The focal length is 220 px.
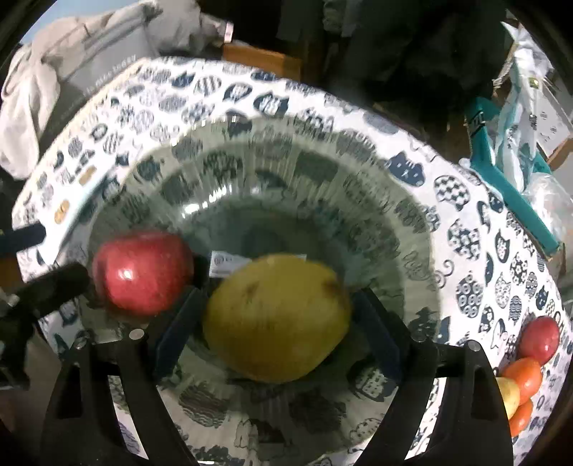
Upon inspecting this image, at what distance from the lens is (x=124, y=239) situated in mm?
114

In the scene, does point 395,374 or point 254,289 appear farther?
point 254,289

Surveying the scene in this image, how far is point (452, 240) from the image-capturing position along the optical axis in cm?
14.3

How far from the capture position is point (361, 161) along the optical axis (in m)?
0.186

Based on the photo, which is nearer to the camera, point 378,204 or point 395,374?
point 395,374

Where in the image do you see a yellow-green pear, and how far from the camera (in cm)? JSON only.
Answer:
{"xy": [276, 332], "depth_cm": 9.4}

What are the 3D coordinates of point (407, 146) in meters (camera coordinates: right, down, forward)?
(0.132, -0.086, 0.183)

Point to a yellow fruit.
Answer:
(509,394)

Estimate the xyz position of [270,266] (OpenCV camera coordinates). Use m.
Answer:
(-0.003, 0.018, 0.113)

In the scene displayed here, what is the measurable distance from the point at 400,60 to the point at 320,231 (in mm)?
402

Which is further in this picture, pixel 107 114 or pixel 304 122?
pixel 107 114

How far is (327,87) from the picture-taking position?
0.574 meters

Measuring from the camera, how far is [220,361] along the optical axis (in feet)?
0.460

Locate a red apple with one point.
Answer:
(539, 339)

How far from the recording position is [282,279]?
10.5 centimetres

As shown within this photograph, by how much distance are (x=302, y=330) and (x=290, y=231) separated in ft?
0.307

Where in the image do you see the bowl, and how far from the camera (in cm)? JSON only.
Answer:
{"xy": [287, 151], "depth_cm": 19.5}

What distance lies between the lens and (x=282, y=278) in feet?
0.349

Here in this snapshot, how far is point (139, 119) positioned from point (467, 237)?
0.397 m

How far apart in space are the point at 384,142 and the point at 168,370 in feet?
0.784

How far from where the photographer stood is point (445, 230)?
14.8cm
